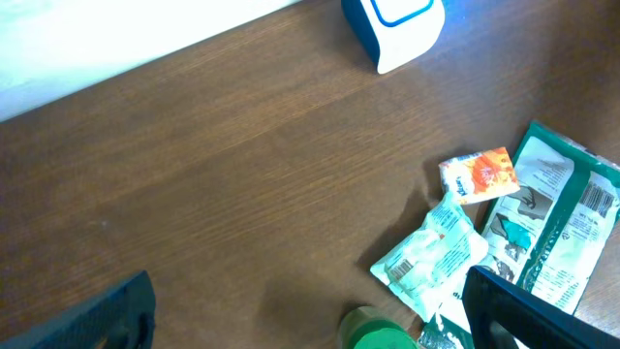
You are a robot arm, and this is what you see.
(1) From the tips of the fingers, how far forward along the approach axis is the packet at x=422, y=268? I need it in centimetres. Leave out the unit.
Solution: 19.1
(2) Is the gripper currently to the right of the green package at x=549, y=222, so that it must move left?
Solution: nope
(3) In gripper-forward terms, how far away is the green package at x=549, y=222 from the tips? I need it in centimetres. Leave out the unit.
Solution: 23.3
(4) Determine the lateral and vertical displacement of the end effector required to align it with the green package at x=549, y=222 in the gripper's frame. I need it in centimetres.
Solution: 27.9 to the right, 13.7 down
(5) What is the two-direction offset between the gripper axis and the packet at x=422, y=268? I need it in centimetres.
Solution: 12.1 to the right, 16.7 down
